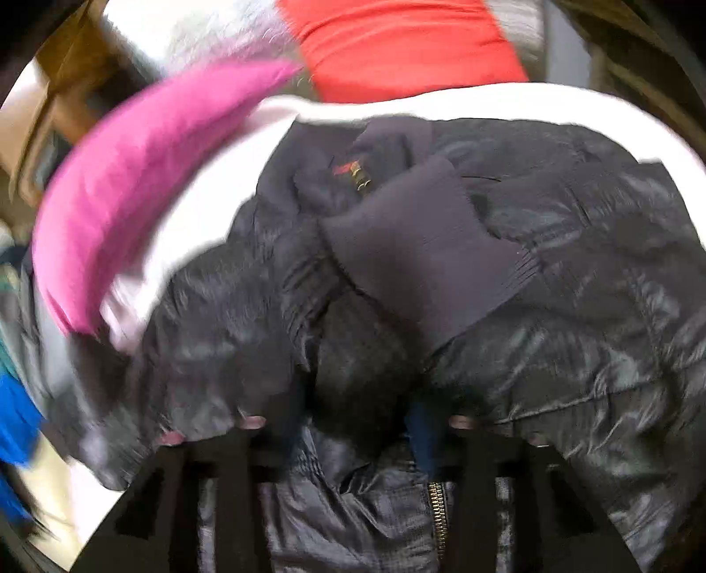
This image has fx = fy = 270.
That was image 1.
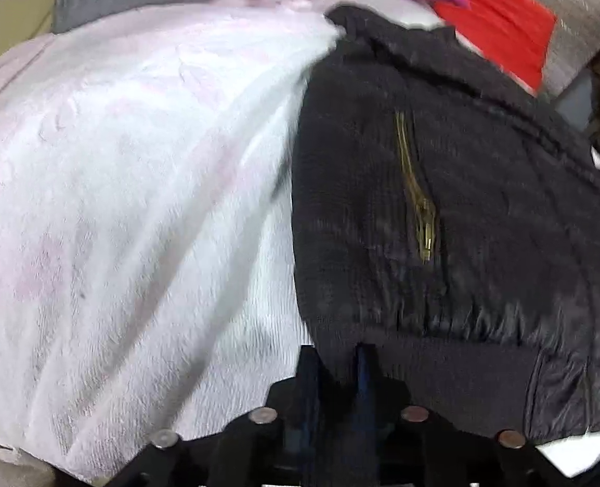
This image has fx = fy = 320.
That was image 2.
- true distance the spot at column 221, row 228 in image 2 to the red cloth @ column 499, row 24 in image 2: 99.7 centimeters
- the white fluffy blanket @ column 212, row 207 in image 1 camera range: 27.4 centimeters
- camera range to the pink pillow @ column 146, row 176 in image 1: 20.0 centimeters
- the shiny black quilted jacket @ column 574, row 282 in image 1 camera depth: 10.3 centimeters
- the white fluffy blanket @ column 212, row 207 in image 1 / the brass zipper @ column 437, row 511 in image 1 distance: 33.8 centimeters
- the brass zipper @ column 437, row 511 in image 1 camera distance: 8.5 centimeters
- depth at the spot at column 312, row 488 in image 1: 10.6 centimeters
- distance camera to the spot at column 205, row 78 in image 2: 20.7 centimeters
